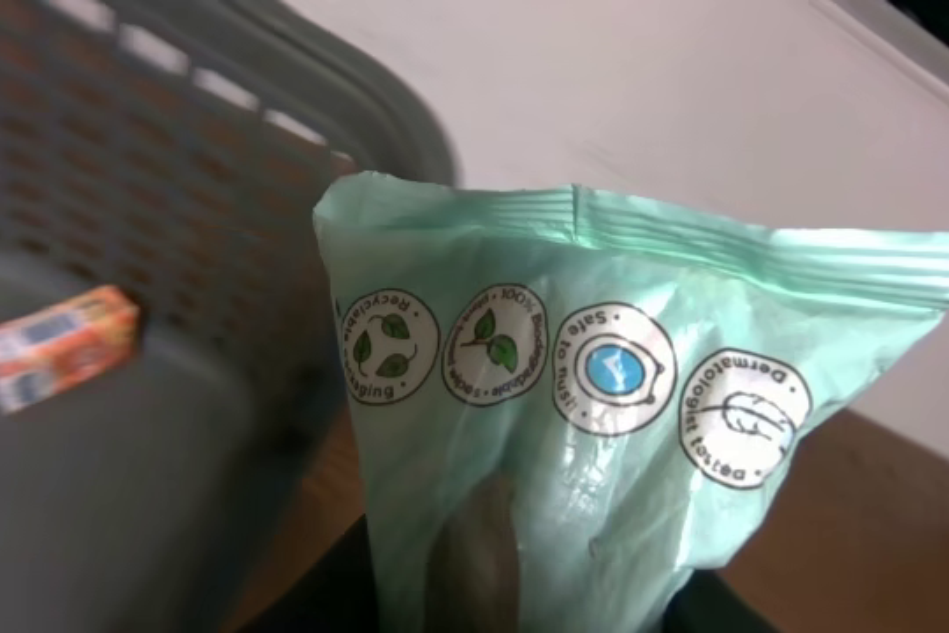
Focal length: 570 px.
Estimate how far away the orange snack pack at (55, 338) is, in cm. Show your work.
Physical size ≈ 4.9 cm
Edge pixels: (43, 309), (74, 384)
Size in the image = √((74 - 43)² + (384 - 309)²) = 81 px
Depth = focal length · physical size / size in the image = 570 · 4.9 / 81 = 34.5 cm
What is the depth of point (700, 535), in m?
0.063
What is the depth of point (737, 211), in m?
0.575
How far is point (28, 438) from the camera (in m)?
0.326
